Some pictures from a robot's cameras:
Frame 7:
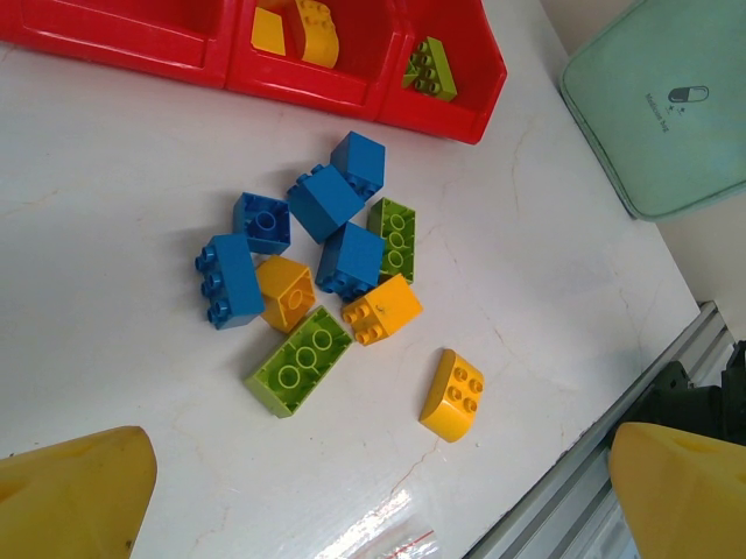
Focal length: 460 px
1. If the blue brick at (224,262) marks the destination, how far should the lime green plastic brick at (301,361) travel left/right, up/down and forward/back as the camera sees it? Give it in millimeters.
38 millimetres left, 60 millimetres up, 29 millimetres back.
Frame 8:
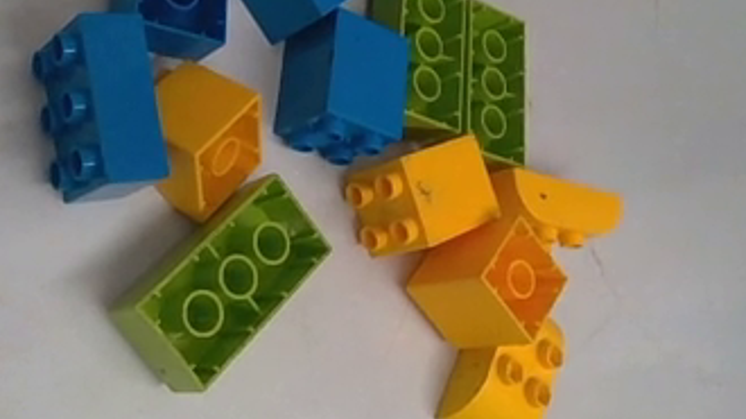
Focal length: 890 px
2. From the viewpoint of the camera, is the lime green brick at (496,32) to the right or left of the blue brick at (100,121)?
Right.
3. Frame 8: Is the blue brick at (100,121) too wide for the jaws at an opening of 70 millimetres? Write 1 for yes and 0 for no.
0
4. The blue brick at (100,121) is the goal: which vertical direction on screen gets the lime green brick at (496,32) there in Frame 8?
Down.
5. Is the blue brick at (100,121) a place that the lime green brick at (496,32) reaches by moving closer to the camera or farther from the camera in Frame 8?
Closer.
